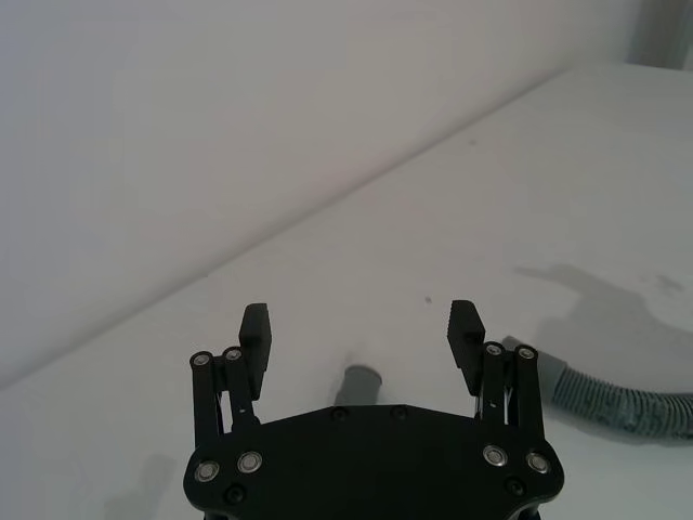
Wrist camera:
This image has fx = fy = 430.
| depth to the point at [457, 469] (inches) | 4 |
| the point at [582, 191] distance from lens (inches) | 18 |
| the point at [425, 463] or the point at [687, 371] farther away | point at [687, 371] |
